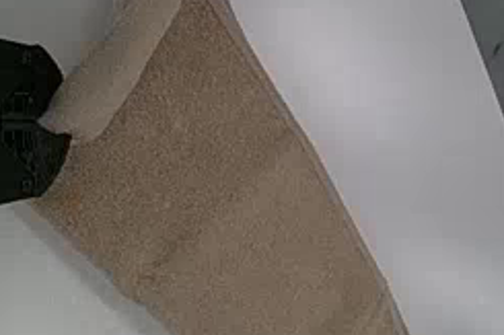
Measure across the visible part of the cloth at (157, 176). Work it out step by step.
Physical span: about 18.6 cm
Edge pixels: (50, 219), (294, 122)
Apparent span = sqrt((294 - 50)^2 + (219 - 122)^2) = 263 px
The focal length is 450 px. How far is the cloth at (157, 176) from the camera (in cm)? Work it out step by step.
Depth = focal length * physical span / apparent span = 450 * 18.6 / 263 = 31.8 cm
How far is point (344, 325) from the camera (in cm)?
39.7
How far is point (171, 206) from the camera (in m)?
0.303
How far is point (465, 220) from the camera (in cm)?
49.3
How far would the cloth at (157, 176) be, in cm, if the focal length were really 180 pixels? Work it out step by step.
Depth = focal length * physical span / apparent span = 180 * 18.6 / 263 = 12.7 cm
